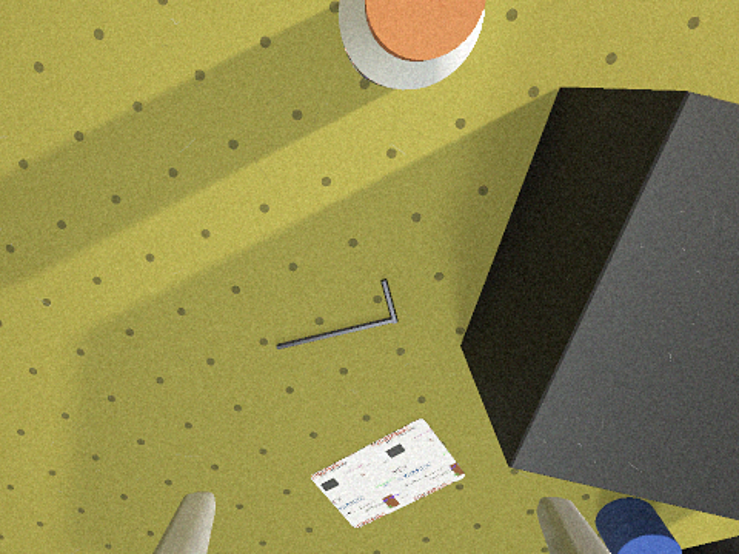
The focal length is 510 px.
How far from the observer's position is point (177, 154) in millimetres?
254

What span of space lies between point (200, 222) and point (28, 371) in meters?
0.154

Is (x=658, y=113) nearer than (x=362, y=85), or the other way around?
(x=658, y=113)

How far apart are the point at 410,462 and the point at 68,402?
0.222m

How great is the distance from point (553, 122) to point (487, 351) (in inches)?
4.45

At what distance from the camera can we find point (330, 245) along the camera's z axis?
0.901ft

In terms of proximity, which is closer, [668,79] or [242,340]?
[668,79]

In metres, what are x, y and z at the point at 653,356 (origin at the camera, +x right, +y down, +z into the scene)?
(0.099, 0.028, 0.189)

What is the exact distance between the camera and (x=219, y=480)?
33.2cm

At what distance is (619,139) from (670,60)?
0.095 metres

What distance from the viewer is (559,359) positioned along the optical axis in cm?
18.9

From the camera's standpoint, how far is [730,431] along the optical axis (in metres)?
0.201

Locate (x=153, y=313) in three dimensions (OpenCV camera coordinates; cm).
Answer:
(-12.7, 2.1, 28.6)

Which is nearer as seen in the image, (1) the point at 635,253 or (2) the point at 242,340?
(1) the point at 635,253

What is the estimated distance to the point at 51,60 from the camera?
9.27 inches

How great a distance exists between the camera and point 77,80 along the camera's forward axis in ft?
0.785

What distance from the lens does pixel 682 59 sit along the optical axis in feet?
0.813
